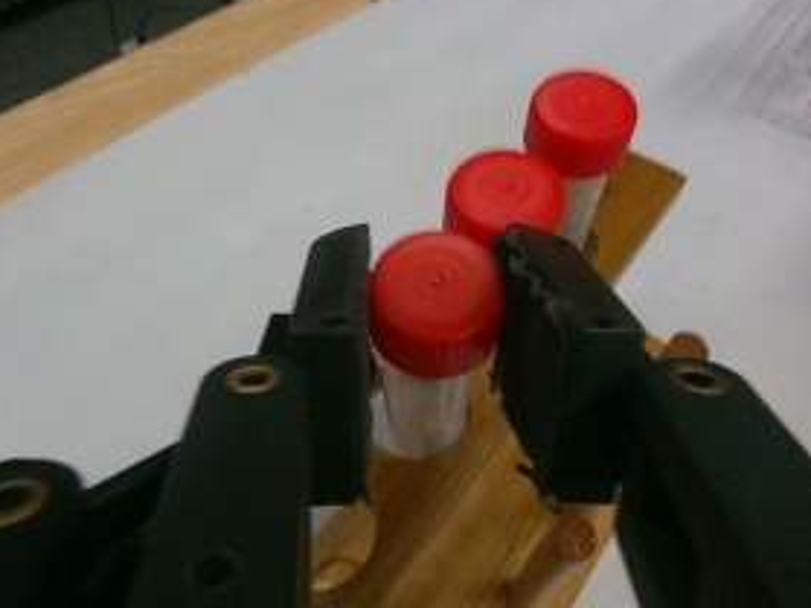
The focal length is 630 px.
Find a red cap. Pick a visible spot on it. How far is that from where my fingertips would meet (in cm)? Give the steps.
Where the fingertips would meet: pixel (431, 301), depth ≈ 11.4 cm
Red cap: pixel (434, 283), depth ≈ 8.6 cm
Ahead = object depth − fingertip depth = 8.6 − 11.4 = -2.8 cm
Right of the fingertips ≈ -0.2 cm
Down from the fingertips ≈ -0.4 cm
Total distance = √(ahead² + right² + down²) = √((-2.8)² + (-0.2)² + (-0.4)²) = 2.8 cm
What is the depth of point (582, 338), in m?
0.07
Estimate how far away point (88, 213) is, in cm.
28.8
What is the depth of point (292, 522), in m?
0.05
